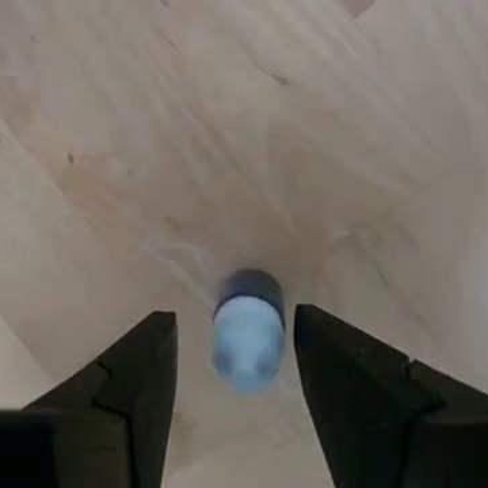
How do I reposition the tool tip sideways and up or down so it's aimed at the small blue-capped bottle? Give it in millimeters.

2 right and 4 up

